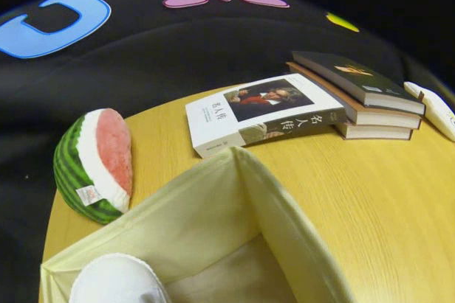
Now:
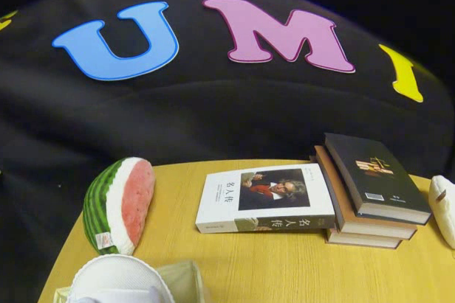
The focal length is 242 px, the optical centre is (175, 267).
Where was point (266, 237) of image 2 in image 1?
[279, 144]
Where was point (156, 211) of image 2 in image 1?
[140, 155]
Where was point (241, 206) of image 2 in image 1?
[239, 118]
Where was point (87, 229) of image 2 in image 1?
[65, 193]
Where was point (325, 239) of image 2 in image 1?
[341, 136]
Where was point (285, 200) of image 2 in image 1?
[285, 103]
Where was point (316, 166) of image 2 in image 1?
[298, 75]
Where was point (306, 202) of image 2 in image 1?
[308, 101]
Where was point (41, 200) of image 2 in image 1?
[12, 197]
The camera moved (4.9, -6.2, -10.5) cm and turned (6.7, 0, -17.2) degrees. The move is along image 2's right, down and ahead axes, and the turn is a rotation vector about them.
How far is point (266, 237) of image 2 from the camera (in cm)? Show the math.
Same point in image 1: (279, 144)
Lens distortion: too large to triangulate
Estimated depth ~ 45.7 cm
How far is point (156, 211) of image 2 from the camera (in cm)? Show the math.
Same point in image 1: (140, 155)
Lens distortion: too large to triangulate
Estimated depth ~ 58.9 cm
